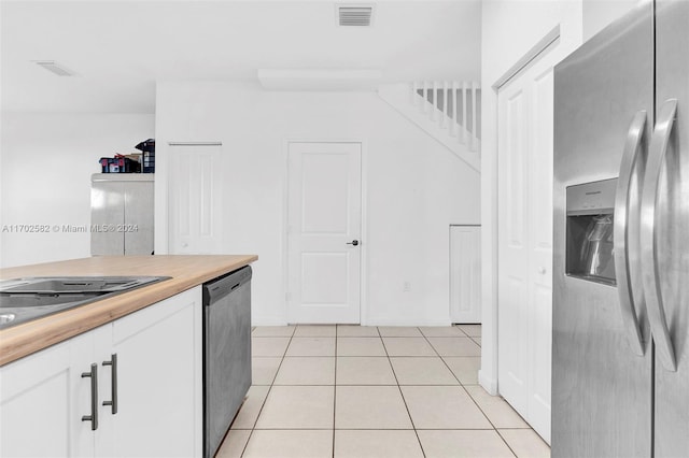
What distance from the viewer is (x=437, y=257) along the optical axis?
4.32 meters

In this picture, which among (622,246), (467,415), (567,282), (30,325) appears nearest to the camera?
(30,325)

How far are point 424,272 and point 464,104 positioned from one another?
1982 mm

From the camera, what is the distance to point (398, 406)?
233cm

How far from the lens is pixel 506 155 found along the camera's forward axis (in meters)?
2.36

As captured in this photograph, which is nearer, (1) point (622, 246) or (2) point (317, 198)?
(1) point (622, 246)

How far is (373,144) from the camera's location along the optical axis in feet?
14.2

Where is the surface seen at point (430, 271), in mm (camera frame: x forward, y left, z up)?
(4332, -1007, -500)

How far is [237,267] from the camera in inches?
81.7

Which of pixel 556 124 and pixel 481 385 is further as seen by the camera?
pixel 481 385

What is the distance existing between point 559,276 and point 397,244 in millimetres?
3039

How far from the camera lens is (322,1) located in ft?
8.90

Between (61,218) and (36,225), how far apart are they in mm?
366

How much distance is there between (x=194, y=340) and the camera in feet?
4.90

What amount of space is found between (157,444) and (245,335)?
109cm

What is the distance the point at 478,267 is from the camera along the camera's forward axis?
4.33 m

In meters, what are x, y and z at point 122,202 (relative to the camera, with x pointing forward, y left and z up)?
(4.54, 2.74, 0.32)

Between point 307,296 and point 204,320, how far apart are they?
2.81 m

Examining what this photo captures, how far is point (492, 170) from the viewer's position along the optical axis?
2484 millimetres

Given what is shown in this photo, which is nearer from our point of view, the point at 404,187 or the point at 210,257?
the point at 210,257

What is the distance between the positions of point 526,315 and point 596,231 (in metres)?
1.06

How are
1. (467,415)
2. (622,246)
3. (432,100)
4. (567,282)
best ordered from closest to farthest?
(622,246) < (567,282) < (467,415) < (432,100)

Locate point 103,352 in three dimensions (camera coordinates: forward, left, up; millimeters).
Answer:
(882, 576, -295)
